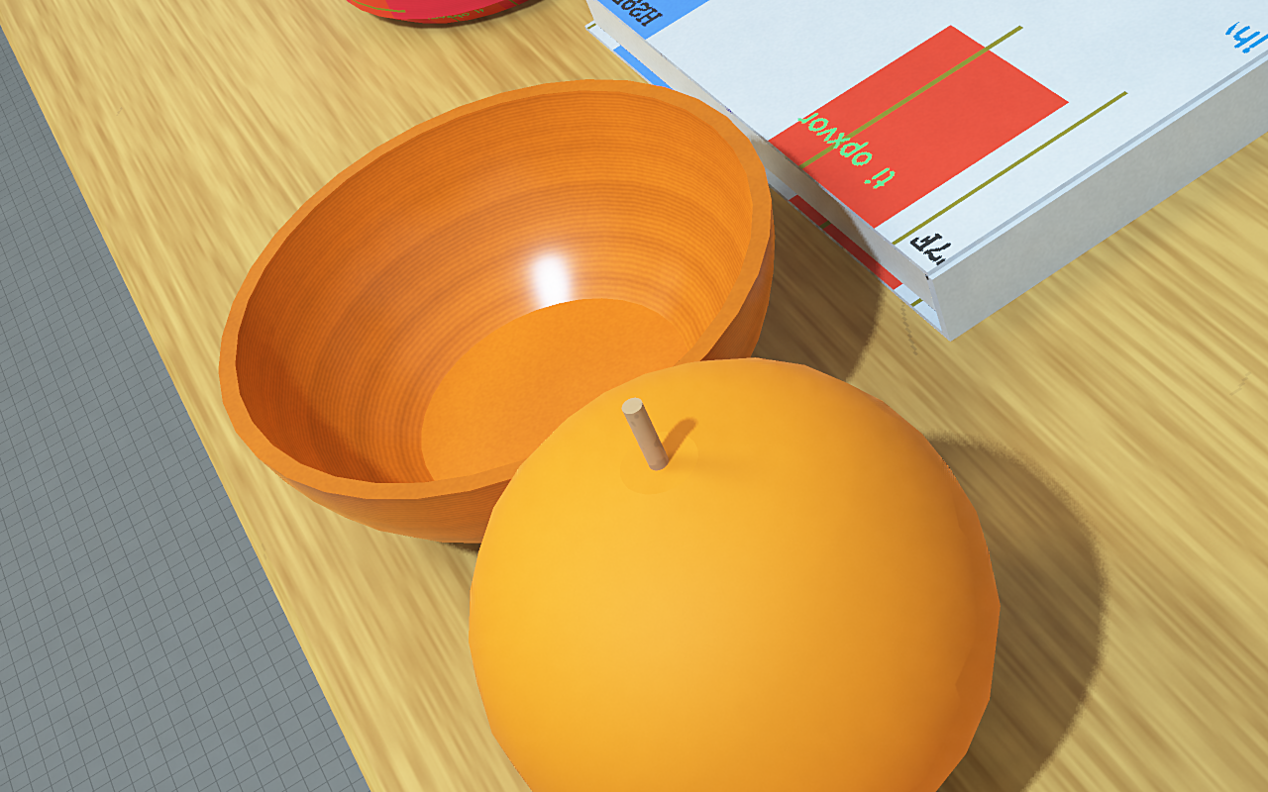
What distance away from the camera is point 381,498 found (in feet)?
0.919

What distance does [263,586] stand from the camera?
65.17 inches

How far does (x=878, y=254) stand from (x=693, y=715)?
0.132 meters

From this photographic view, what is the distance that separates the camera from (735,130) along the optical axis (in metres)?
0.312

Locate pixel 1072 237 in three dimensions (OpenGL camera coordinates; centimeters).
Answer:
(7.2, 2.6, -31.5)

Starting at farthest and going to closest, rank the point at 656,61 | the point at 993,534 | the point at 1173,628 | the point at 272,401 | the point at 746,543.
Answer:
the point at 656,61, the point at 272,401, the point at 993,534, the point at 1173,628, the point at 746,543

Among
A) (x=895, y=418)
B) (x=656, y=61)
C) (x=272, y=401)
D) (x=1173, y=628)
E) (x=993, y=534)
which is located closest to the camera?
(x=895, y=418)

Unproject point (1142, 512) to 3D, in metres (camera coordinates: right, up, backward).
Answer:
(0.074, -0.017, -0.280)

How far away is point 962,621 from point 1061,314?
3.80 inches

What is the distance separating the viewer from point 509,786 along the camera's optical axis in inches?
11.12

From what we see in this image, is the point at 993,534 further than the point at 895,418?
Yes

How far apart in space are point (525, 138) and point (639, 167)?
0.022m

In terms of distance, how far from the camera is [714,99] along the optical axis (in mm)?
355

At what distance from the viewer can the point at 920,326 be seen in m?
0.319

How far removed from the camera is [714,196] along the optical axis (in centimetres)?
32.4

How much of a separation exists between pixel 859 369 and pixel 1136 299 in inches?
1.79

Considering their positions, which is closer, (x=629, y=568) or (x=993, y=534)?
(x=629, y=568)

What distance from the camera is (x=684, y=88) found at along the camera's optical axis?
0.377m

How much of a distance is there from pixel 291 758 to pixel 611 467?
133.9 cm

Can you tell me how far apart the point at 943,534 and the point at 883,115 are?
0.407 ft

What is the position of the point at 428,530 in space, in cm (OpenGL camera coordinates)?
(-3.1, -2.0, -28.8)

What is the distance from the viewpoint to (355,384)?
335 millimetres
